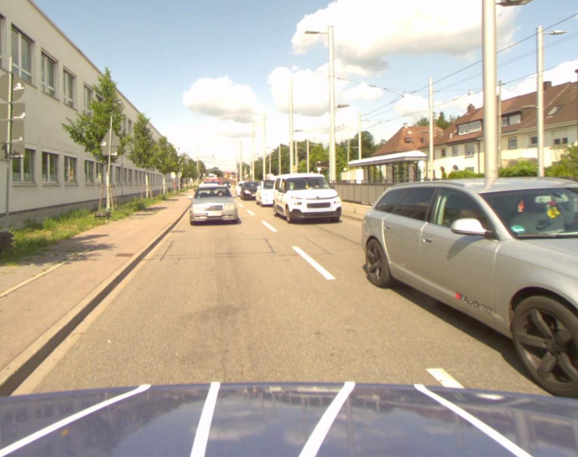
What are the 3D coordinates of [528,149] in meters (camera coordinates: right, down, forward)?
(23.14, -8.25, 44.30)

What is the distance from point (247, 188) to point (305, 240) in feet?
67.9

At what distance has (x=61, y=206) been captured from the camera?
19.9 m

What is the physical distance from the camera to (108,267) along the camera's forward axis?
704cm

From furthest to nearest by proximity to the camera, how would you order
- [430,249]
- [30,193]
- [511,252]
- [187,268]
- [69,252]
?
[30,193]
[69,252]
[187,268]
[430,249]
[511,252]

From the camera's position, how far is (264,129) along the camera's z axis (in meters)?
42.6

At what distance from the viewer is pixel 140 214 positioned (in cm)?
1775

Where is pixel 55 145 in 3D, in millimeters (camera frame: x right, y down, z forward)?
(-12471, -4316, 18879)

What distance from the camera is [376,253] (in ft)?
19.0

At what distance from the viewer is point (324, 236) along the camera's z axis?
11.6m

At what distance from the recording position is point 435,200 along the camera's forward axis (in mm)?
4842

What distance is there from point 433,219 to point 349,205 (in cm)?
1180

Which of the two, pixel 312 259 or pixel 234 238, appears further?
pixel 234 238

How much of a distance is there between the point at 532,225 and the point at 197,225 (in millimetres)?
11191

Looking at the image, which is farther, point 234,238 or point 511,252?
point 234,238

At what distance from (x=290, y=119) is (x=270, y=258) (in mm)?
21962

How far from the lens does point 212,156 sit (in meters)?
61.5

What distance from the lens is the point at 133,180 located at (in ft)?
132

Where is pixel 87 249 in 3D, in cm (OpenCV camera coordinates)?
(-481, 51, 880)

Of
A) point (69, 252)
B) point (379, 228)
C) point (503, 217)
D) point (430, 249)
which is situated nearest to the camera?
point (430, 249)

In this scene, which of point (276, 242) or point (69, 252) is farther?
point (276, 242)

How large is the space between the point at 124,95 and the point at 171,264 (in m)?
32.6

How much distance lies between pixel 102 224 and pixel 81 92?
14.9 meters
